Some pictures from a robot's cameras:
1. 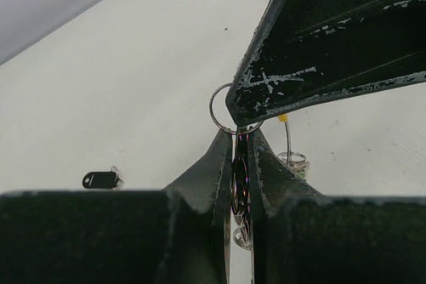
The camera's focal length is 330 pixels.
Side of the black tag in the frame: left.
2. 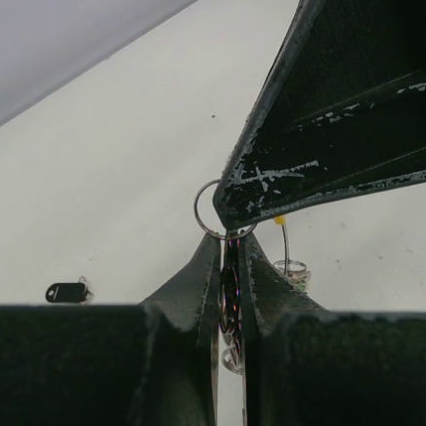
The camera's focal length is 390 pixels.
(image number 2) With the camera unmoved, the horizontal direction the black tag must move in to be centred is right.
